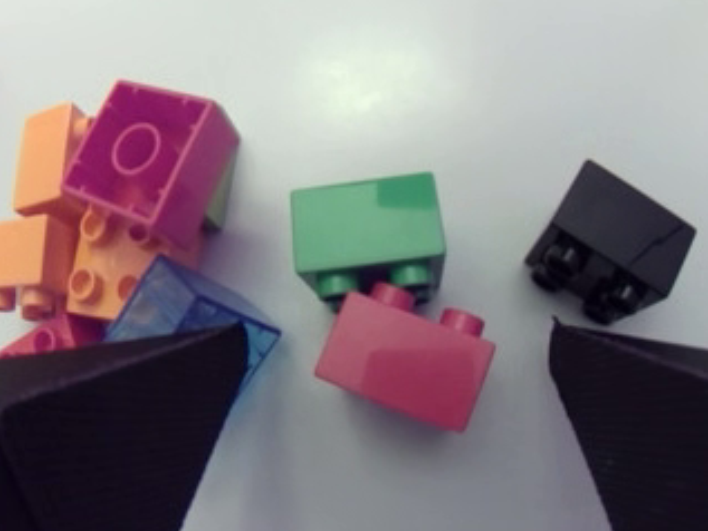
Jaw opening for the red brick? I need it in cm. -> 1.9 cm.
Okay, and how long is the red brick? I need it in cm. -> 3.1 cm.
